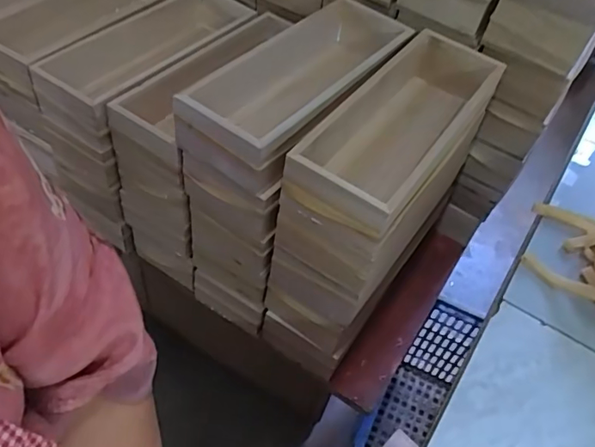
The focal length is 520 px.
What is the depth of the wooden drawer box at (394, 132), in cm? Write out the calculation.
Edges: (458, 42), (325, 203)
Physical size ≈ 21.0 cm
Size in pixels = sqrt((458 - 325)^2 + (203 - 42)^2) = 209 px
Distance from the camera = focal length * physical size / size in pixels = 520 * 21.0 / 209 = 52.2 cm
